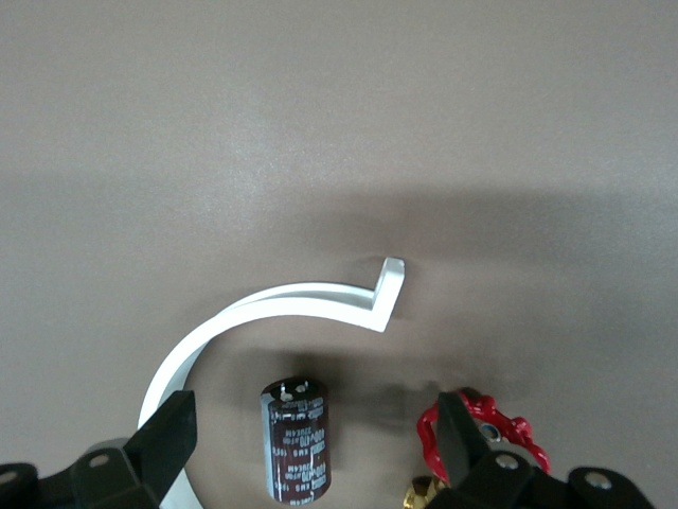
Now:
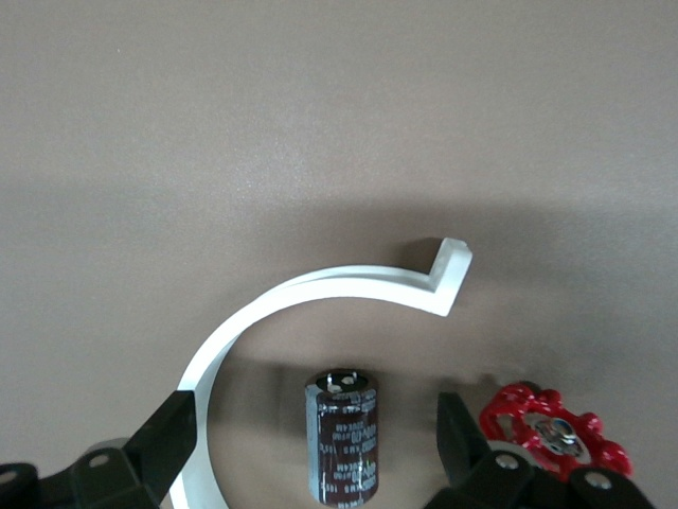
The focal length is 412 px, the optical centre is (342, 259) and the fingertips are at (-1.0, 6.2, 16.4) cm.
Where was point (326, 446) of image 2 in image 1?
[278, 450]
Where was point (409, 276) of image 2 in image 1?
[355, 293]
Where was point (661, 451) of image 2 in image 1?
[588, 450]
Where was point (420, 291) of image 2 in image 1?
[360, 309]
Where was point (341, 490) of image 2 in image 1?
[292, 489]
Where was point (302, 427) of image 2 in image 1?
[264, 430]
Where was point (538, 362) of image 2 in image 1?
[478, 369]
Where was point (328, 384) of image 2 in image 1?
[282, 393]
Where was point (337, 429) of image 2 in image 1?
[287, 435]
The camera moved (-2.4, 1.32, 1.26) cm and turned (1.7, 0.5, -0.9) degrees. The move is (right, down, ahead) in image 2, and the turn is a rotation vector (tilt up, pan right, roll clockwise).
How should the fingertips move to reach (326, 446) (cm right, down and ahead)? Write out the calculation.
In image 1: (278, 450)
Lens distortion: small
Corrected for the turn = (278, 450) rotated by (-1.7, -0.5, 0.9) degrees = (270, 464)
Disparity in x = 270 − 326 = -56 px
Pixels from centre = 270 − 342 = -72 px
Depth = (focal length × move right − pixels from centre × move ahead) / disparity = (412 × (-2.4) − (-72) × 1.26) / (-56) = (-988.8 − (-90.72)) / (-56) = -898.08 / (-56) = 16.0 cm
Right of the camera = (x − centre x) × depth / focal length = (326 − 342) × 16.0 / 412 = -0.6 cm
Down from the camera = (y − centre y) × depth / focal length = (446 − 259) × 16.0 / 412 = 7.3 cm
Offset = (right, down, depth) − fingertips = (-0.6, 7.3, 16.0) − (-1.0, 6.2, 16.4) = (0.4, 1.1, -0.4) cm
Between the fingers? maybe
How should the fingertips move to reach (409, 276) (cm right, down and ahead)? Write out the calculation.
In image 1: (355, 293)
Lens distortion: small
Corrected for the turn = (355, 293) rotated by (-1.7, -0.5, 0.9) degrees = (351, 306)
Disparity in x = 351 − 409 = -58 px
Pixels from centre = 351 − 342 = 9 px
Depth = (focal length × move right − pixels from centre × move ahead) / disparity = (412 × (-2.4) − 9 × 1.26) / (-58) = (-988.8 − 11.34) / (-58) = -1000.14 / (-58) = 17.2 cm
Right of the camera = (x − centre x) × depth / focal length = (409 − 342) × 17.2 / 412 = 2.8 cm
Down from the camera = (y − centre y) × depth / focal length = (276 − 259) × 17.2 / 412 = 0.7 cm
Offset = (right, down, depth) − fingertips = (2.8, 0.7, 17.2) − (-1.0, 6.2, 16.4) = (3.8, -5.5, 0.8) cm
Between the fingers? no
